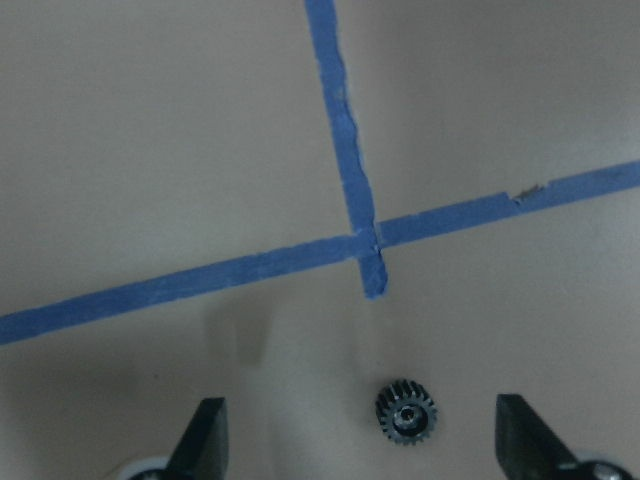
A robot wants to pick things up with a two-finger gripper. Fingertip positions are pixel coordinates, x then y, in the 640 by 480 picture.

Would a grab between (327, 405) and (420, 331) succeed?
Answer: No

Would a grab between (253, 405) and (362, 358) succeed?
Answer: No

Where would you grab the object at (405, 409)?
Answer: [[352, 434], [455, 382]]

